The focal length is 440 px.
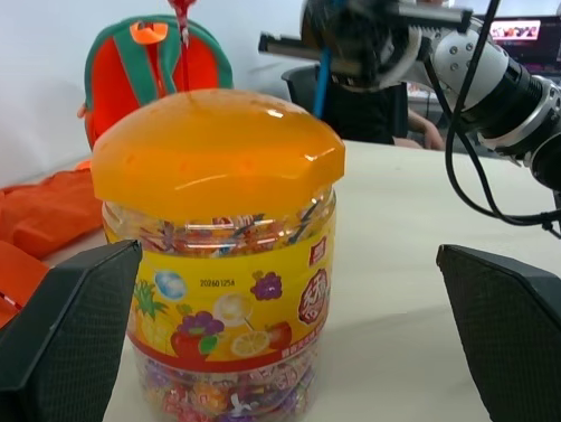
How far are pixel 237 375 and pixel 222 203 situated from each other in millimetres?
100

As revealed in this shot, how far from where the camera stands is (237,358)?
8.68 inches

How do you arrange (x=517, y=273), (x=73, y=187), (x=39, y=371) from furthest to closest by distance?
(x=73, y=187) → (x=517, y=273) → (x=39, y=371)

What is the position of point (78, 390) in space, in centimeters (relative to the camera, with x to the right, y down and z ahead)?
(-3.1, 2.8, 6.5)

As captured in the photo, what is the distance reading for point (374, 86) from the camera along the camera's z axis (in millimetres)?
265

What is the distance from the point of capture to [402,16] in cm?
23.0

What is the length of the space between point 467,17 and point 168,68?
48.1 cm

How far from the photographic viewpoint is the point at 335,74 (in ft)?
0.86

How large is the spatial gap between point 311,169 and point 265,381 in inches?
4.75

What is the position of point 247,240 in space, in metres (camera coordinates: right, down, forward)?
(-0.015, 0.013, 0.195)

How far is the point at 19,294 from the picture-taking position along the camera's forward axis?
0.37 metres

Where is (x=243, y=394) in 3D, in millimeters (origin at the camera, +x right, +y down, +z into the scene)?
(-21, 101, 238)

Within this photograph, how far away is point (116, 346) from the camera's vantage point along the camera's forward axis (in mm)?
83

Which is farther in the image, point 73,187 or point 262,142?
point 73,187

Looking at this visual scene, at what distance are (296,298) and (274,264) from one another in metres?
0.03

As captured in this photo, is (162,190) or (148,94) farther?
(148,94)

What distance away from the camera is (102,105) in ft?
2.07

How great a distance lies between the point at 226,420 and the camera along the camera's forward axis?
9.77 inches

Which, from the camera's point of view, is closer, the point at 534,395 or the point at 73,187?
the point at 534,395

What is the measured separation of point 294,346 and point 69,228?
1.186 feet

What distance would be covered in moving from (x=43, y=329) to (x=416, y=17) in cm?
23.0

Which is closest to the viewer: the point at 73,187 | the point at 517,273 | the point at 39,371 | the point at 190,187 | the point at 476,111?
the point at 39,371

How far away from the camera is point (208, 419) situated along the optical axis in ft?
0.82
